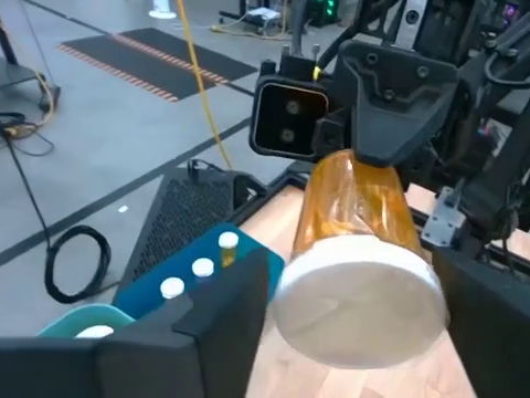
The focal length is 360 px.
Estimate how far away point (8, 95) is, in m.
2.29
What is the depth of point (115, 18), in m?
3.64
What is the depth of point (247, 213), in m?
0.64
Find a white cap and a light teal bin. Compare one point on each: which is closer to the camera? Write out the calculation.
White cap: at (359, 307), depth: about 9.5 cm
Light teal bin: at (89, 315), depth: about 38.9 cm
Comparison: 9.5 < 38.9
Answer: white cap
